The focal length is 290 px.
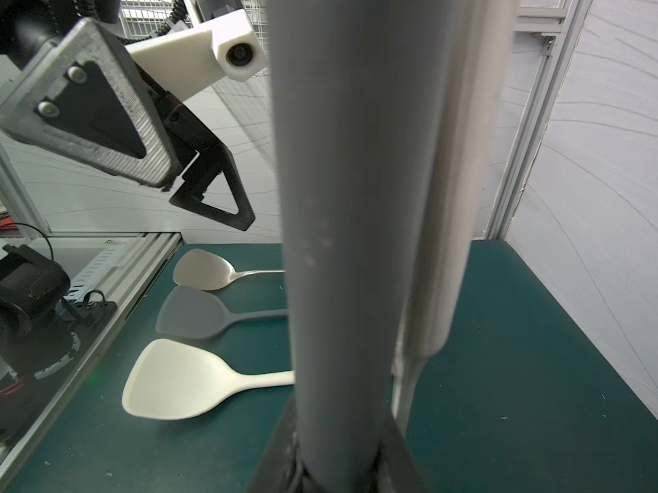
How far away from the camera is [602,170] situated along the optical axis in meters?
0.44

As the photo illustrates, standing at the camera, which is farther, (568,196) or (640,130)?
(568,196)

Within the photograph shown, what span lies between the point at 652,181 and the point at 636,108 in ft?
0.32

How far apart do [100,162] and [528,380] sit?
514 millimetres

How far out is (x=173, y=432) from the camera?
1.130 ft

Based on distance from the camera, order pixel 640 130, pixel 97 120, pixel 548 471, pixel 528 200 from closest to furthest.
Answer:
pixel 97 120 < pixel 548 471 < pixel 640 130 < pixel 528 200

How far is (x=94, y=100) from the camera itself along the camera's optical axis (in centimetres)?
13.5

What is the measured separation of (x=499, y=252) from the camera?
0.65 metres

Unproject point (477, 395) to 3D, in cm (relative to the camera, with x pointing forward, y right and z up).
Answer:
(38.6, 19.8, -18.4)

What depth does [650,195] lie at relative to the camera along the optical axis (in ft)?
1.21

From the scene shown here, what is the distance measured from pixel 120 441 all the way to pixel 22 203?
0.57m

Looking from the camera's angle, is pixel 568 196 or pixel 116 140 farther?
pixel 568 196

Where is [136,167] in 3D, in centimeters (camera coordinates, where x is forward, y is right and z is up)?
(14.3, -9.3, 3.6)

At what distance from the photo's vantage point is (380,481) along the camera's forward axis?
6.8 cm

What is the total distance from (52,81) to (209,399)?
1.125 feet

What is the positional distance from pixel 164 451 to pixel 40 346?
0.645ft

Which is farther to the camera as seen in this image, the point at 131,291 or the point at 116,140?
the point at 131,291

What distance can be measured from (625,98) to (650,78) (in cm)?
3.5

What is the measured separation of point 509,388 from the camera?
0.40m

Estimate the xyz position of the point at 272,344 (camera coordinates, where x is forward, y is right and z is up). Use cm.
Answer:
(44.5, -8.4, -13.9)

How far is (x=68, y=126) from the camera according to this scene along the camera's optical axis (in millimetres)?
134

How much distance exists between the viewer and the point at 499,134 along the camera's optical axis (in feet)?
1.85

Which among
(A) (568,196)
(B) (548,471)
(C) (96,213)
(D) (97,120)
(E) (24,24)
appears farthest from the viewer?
(C) (96,213)
